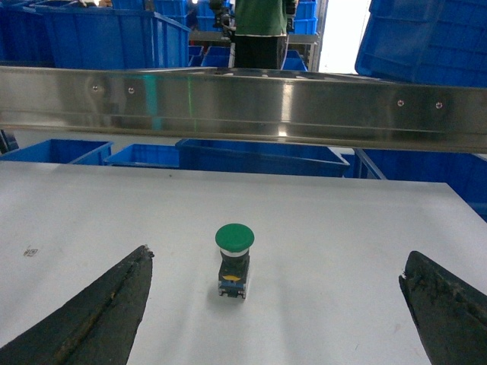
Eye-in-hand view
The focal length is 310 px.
tcp to the green button along the approach axis, how far
=> 15.7 cm
The green button sits on which side of the fingers, left or right?
=> Left
